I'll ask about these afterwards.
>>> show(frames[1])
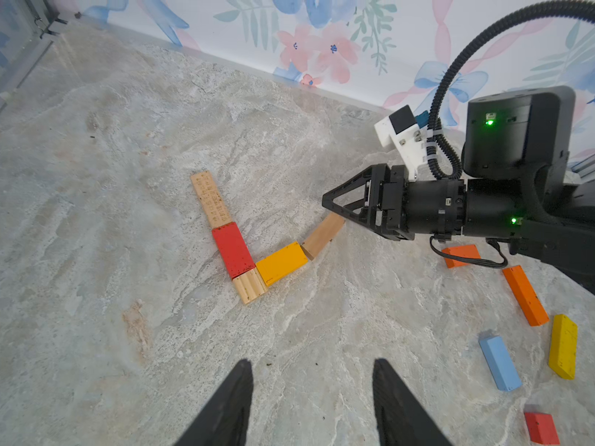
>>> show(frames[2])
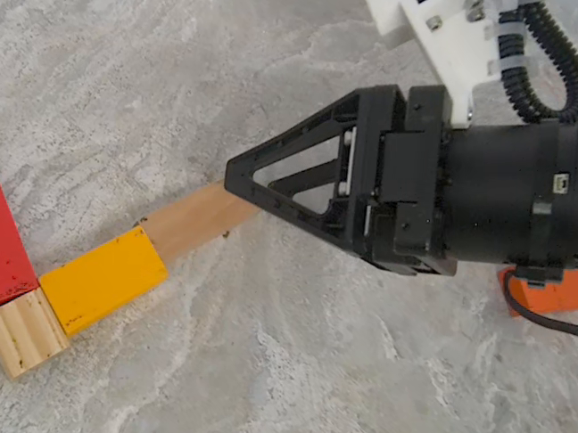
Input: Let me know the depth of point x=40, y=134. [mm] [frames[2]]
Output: It's about 304mm away.
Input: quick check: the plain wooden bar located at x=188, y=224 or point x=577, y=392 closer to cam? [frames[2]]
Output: Pretty sure it's the plain wooden bar located at x=188, y=224.
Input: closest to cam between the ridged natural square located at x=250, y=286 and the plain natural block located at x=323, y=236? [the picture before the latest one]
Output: The ridged natural square is in front.
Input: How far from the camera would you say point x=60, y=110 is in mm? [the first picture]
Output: Roughly 335mm from the viewpoint.
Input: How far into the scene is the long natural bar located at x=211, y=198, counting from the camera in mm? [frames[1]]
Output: Somewhere near 317mm.
